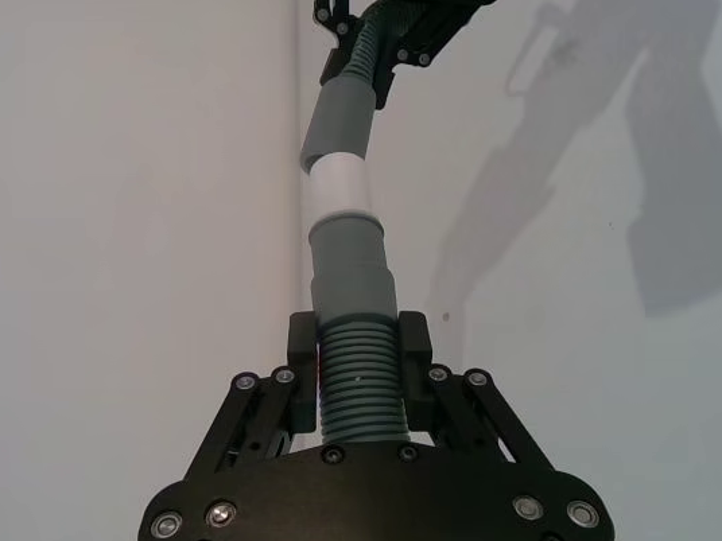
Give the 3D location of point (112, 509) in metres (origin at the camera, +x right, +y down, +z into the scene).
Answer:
(-0.169, 0.163, 0.352)

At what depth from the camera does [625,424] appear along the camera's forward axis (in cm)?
24.8

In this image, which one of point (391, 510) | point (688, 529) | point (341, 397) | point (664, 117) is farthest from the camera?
point (664, 117)

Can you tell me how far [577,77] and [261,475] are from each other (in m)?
0.336

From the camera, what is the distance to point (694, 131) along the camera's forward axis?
0.935 feet

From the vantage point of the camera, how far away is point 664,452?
23.3cm

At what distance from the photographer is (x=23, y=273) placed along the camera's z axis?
1.217 feet

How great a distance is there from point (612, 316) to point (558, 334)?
0.095ft

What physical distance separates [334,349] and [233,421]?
0.126 ft

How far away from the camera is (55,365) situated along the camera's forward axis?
0.361m

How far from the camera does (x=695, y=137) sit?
0.283 m

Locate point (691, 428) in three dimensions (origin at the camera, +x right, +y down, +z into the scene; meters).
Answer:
(0.142, 0.068, 0.231)

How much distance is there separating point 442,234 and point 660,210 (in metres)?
0.140

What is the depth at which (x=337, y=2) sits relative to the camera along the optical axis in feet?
0.723

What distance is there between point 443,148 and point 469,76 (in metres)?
0.062

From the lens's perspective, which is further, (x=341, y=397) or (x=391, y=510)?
(x=341, y=397)

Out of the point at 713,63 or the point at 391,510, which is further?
the point at 713,63

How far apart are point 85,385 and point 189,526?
31.6cm

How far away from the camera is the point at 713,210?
263 mm

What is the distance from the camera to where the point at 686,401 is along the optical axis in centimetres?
23.6

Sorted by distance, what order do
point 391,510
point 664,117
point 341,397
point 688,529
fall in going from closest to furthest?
point 391,510, point 341,397, point 688,529, point 664,117

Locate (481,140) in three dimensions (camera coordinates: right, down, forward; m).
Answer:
(0.086, -0.093, 0.384)
